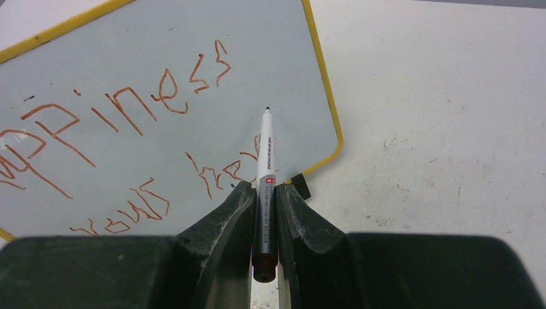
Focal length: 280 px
### What's the distance to pixel (290, 116) from the camera position? (in m) Format: JSON
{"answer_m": 0.257}

### is the camera less than 0.015 meters away from pixel (57, 283)
Format: JSON
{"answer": false}

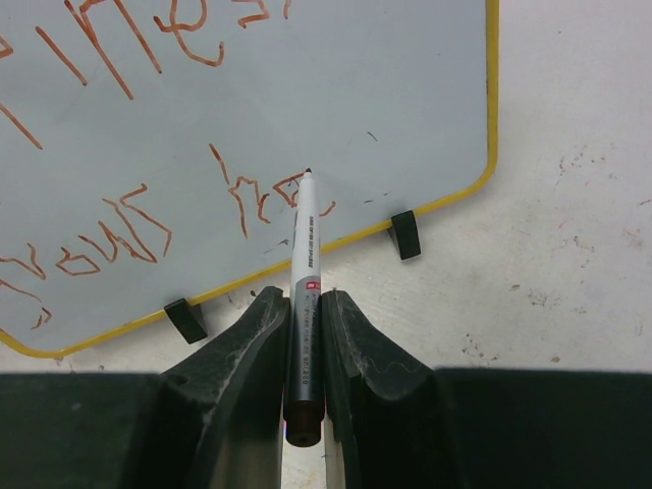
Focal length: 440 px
### What's the distance to pixel (383, 342) from the camera position? (in m) Format: JSON
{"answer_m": 0.095}

### is the camera less than 0.6 meters away from pixel (377, 318)
Format: JSON
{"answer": true}

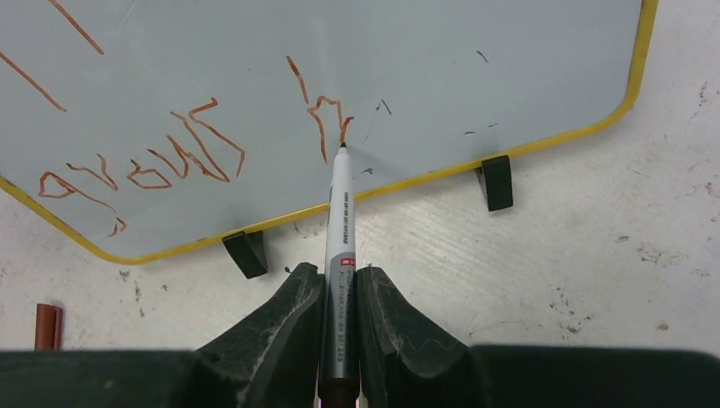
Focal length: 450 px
### What's the distance to pixel (232, 367) from the camera position? (in m) Format: JSON
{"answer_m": 0.067}

### is the camera less than 0.2 meters away from pixel (382, 265)
Format: JSON
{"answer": false}

